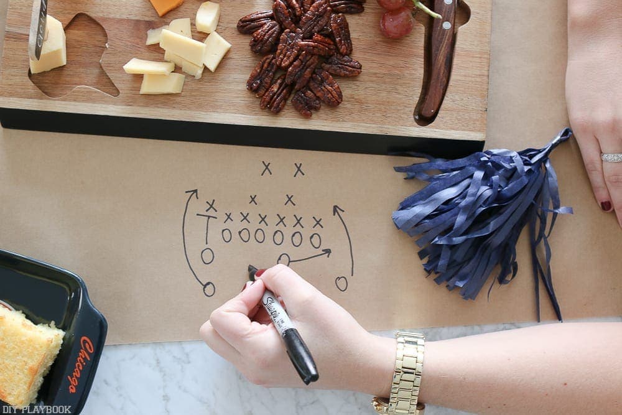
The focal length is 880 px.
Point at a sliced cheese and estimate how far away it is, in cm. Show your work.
Position in the image: (51, 48)
Endpoints: (43, 71), (59, 22)
Size in pixels = sqrt((59 - 43)^2 + (71 - 22)^2) = 52 px
Physical size ≈ 4.2 cm
Distance = focal length * physical size / size in pixels = 880 * 4.2 / 52 = 71.1 cm
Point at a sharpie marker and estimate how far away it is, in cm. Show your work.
Position in the image: (288, 335)
Endpoints: (249, 265), (314, 381)
Size in pixels = sqrt((314 - 249)^2 + (381 - 265)^2) = 133 px
Physical size ≈ 9.9 cm
Distance = focal length * physical size / size in pixels = 880 * 9.9 / 133 = 65.5 cm
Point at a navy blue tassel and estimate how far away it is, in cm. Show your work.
Position in the image: (484, 216)
Endpoints: (409, 234), (558, 193)
Size in pixels = sqrt((558 - 409)^2 + (234 - 193)^2) = 155 px
Physical size ≈ 13.3 cm
Distance = focal length * physical size / size in pixels = 880 * 13.3 / 155 = 75.5 cm
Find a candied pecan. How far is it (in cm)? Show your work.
Position in the image: (262, 75)
Endpoints: (255, 96), (273, 55)
Size in pixels = sqrt((273 - 255)^2 + (96 - 55)^2) = 45 px
Physical size ≈ 3.7 cm
Distance = focal length * physical size / size in pixels = 880 * 3.7 / 45 = 72.4 cm
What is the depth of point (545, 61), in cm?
80.6
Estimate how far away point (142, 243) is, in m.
0.752
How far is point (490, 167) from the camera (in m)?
0.756
